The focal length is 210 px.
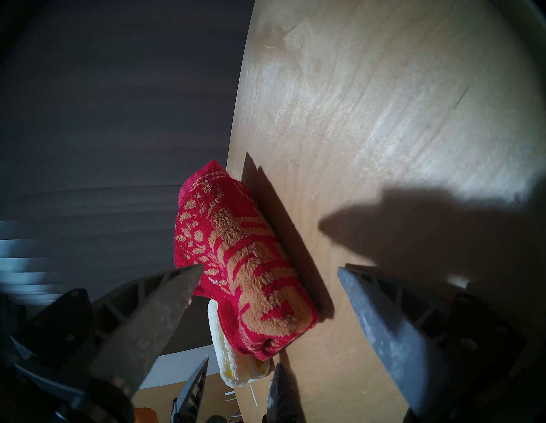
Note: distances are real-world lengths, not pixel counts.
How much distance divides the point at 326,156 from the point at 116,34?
79.4cm

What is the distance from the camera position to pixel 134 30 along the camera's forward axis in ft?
1.633

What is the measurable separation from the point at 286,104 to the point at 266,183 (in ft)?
0.258

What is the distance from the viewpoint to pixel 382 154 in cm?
9.1

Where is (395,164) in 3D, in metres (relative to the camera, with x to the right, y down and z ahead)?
(0.055, -0.020, 0.086)

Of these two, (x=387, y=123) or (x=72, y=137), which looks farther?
(x=72, y=137)

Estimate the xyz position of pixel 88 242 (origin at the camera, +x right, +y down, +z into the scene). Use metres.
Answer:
(-1.086, 0.196, 1.091)

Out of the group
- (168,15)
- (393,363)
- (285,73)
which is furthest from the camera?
(168,15)

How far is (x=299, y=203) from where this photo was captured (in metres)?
0.160

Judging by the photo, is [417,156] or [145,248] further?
[145,248]

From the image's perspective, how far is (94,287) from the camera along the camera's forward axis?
145.7cm

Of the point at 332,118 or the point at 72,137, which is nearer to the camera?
the point at 332,118

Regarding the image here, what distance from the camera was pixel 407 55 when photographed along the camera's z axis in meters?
0.072

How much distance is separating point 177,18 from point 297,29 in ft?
2.181

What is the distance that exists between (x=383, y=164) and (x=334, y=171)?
0.109ft

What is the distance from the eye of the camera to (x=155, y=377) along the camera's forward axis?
1179 millimetres

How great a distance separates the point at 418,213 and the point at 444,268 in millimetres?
24

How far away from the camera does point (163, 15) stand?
0.497m

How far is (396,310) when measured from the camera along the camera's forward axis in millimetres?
67

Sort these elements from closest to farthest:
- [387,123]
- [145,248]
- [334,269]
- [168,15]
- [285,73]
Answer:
[387,123]
[334,269]
[285,73]
[168,15]
[145,248]

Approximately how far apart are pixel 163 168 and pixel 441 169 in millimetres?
1035

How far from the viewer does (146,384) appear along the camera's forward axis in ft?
3.706

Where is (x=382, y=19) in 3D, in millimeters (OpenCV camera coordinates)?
(52, -89, 77)
